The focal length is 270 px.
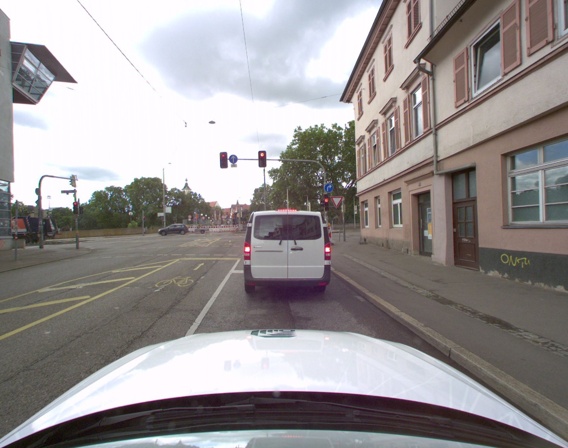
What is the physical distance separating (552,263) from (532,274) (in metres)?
0.54

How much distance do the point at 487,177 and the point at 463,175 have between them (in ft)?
4.44

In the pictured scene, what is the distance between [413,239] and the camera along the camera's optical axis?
11666 mm

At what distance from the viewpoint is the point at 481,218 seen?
783 centimetres

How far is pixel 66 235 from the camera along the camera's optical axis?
136 feet

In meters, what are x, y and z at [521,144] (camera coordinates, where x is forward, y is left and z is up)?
(6.63, -5.46, 1.81)

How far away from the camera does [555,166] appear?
6.07 m

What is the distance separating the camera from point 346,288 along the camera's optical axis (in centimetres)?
669

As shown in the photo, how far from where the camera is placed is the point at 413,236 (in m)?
11.7

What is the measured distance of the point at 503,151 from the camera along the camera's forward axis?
7.09 m

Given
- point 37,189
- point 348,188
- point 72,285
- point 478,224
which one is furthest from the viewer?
point 348,188

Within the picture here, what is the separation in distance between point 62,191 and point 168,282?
15.7m

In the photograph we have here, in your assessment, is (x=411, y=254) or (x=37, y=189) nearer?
(x=411, y=254)

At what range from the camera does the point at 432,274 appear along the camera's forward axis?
7.98 metres

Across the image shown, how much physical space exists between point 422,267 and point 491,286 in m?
2.53

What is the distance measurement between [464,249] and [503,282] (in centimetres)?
238

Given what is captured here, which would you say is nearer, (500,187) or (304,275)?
(304,275)

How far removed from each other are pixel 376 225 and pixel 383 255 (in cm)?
485

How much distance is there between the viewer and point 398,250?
13098 millimetres

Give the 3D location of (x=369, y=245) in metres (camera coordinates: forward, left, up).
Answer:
(16.42, -5.01, -1.28)

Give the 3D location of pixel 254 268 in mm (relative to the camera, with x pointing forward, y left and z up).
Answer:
(5523, 635, -912)

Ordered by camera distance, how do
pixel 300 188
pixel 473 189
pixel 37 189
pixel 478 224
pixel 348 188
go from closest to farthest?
pixel 478 224 < pixel 473 189 < pixel 37 189 < pixel 300 188 < pixel 348 188
